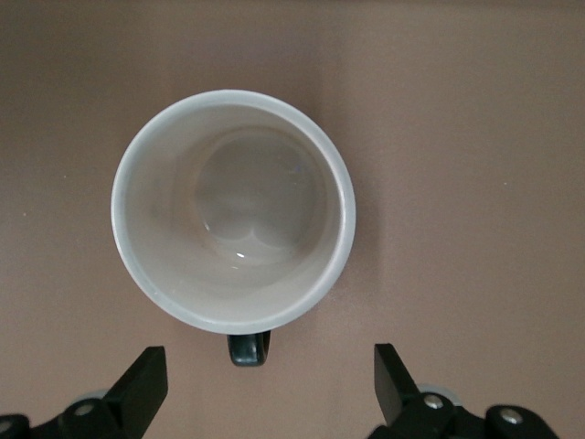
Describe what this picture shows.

An empty white mug with a dark handle is seen from above on a plain brownish surface, with two black gripper fingers at the bottom of the view.

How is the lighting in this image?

The lighting is soft and fairly dim, with faint shadows.

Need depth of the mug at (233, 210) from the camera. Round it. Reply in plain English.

Roughly 22 cm.

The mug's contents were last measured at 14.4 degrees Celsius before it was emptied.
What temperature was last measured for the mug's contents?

14.4 degrees Celsius

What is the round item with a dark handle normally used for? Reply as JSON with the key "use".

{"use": "holding drinks"}

